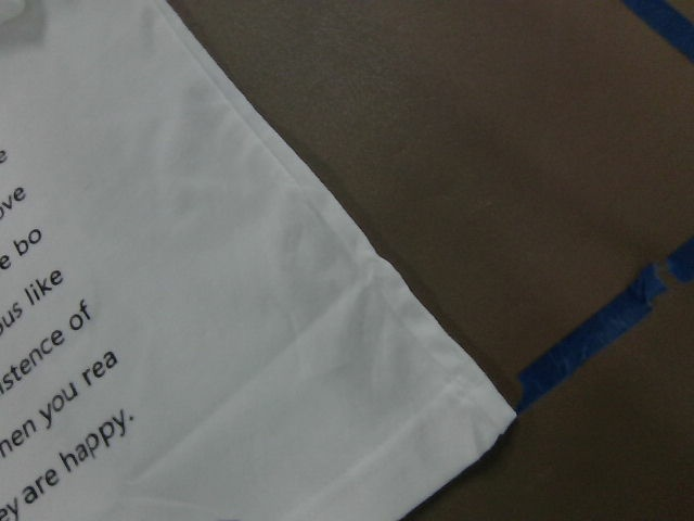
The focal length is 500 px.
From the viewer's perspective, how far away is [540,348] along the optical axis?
167mm

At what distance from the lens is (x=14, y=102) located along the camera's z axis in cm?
23.3

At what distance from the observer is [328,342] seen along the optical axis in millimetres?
182

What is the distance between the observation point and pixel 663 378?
0.157 meters

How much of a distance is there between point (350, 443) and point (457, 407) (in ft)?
0.126

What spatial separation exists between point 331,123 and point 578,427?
13.9cm

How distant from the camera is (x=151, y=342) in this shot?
0.197 meters

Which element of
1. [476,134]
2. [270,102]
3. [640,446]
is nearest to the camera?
[640,446]

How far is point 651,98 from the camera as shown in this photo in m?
0.172

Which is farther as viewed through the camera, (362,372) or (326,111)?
(326,111)

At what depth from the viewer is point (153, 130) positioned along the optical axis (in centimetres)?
21.4

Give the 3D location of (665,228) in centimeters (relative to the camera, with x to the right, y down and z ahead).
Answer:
(10.4, -1.0, 16.4)

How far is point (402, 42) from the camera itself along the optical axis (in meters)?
0.197

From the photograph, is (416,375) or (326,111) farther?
(326,111)

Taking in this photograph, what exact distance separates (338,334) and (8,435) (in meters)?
0.144

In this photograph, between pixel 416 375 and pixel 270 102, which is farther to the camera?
pixel 270 102

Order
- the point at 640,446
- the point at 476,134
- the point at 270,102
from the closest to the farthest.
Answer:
1. the point at 640,446
2. the point at 476,134
3. the point at 270,102

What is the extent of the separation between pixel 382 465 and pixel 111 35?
216mm

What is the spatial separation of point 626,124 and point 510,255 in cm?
6.0

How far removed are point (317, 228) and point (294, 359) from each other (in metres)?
0.049

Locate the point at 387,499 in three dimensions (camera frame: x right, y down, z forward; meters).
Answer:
(0.013, 0.080, 0.167)

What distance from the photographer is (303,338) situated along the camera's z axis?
0.604 feet

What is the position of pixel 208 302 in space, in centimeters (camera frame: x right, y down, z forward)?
(-5.4, 1.7, 19.5)
